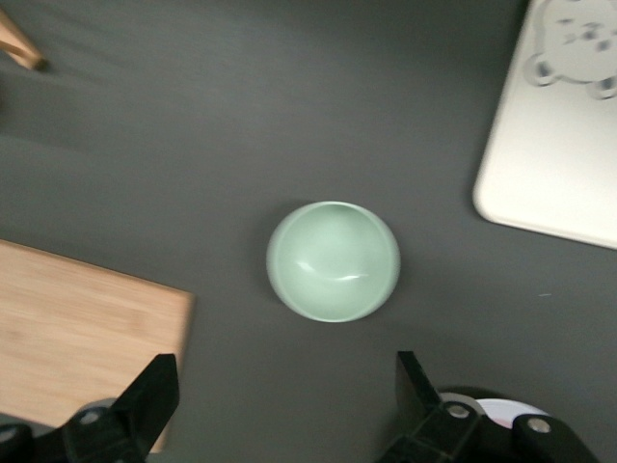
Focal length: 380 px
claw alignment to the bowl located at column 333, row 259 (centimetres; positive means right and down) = 3.6, -0.8
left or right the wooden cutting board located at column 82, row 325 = left
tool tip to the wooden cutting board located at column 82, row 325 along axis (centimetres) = 31.0
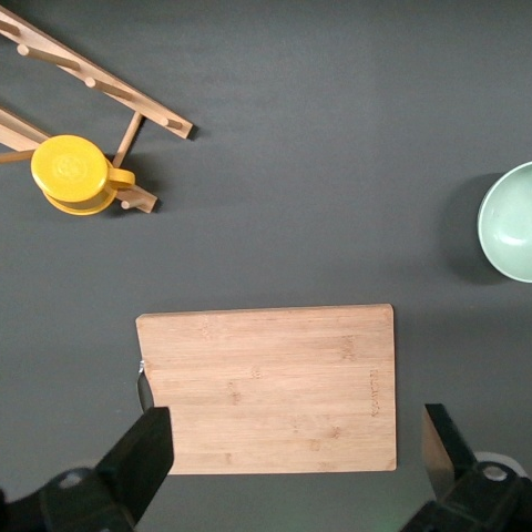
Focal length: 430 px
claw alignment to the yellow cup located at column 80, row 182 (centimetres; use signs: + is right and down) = -23.5, -12.7
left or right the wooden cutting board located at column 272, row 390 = left
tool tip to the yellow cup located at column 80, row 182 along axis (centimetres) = 27.3
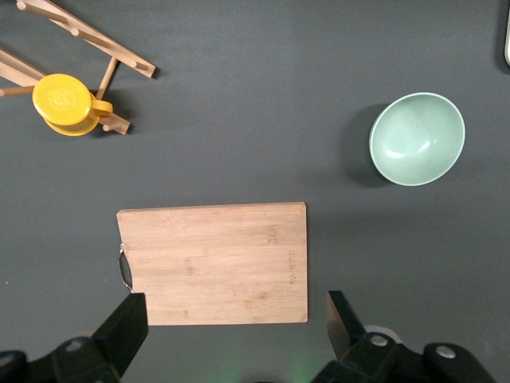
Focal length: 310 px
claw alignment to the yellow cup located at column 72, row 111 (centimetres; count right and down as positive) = -23.5, -15.1
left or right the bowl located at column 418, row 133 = right
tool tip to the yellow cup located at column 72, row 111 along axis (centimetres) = 25.5
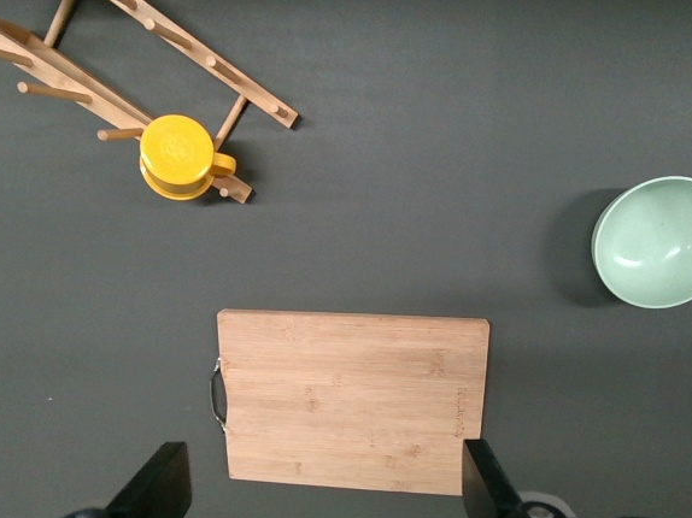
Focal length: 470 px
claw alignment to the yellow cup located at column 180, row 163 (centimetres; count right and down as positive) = -15.9, -16.2
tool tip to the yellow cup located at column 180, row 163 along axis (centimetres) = 29.6
